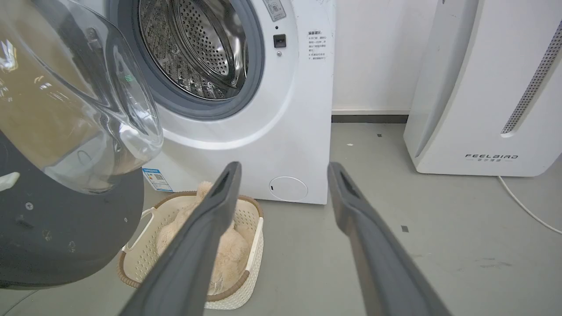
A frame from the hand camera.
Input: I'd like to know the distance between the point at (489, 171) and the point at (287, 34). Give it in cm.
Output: Around 75.5 centimeters
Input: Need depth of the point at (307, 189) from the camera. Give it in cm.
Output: Around 61.5 centimeters
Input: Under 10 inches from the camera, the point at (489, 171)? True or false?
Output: False
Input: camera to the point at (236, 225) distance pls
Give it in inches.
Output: Around 22.5 inches
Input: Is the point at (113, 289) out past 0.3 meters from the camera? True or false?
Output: True
